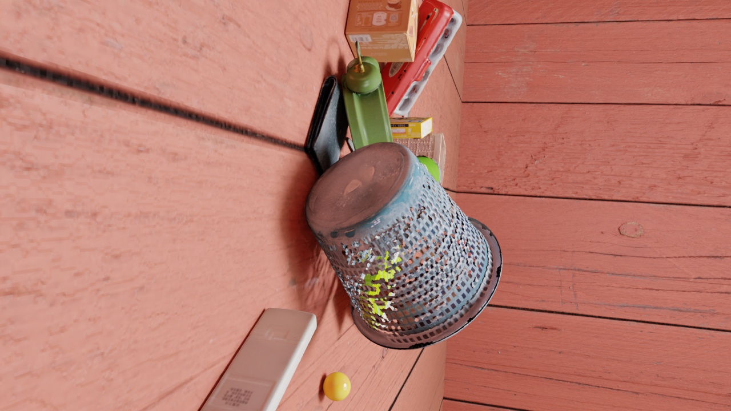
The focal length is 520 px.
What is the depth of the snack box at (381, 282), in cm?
84.8
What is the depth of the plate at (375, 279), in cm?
91.5
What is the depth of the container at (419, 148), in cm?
109.8
